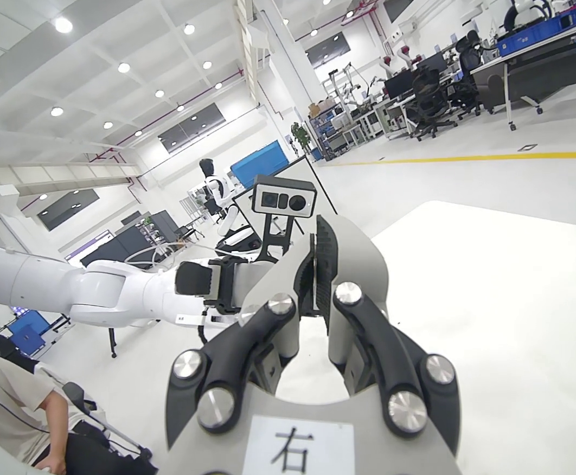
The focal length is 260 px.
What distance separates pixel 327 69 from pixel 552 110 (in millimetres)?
5167

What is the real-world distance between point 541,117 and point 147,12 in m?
5.167

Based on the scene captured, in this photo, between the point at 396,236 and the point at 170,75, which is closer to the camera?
the point at 396,236

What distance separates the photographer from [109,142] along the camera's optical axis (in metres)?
6.077

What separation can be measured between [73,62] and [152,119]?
245.2 centimetres

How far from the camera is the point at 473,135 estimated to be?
2.967 metres

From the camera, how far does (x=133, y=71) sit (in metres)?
4.504

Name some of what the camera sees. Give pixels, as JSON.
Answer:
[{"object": "white label", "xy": [299, 450]}]

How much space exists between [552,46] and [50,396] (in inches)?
150.23

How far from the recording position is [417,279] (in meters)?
0.448

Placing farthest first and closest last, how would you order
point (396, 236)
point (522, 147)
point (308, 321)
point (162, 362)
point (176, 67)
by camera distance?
1. point (176, 67)
2. point (162, 362)
3. point (522, 147)
4. point (396, 236)
5. point (308, 321)

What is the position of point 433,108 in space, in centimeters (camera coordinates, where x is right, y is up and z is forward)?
(214.3, 189.9, 360.9)

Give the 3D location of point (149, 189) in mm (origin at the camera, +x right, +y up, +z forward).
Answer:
(-3271, 1138, 6174)

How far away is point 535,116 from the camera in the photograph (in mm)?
2415

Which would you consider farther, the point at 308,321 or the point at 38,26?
the point at 38,26

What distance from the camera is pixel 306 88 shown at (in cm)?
490.4

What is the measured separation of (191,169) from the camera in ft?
20.562

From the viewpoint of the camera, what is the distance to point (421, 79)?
3416 mm
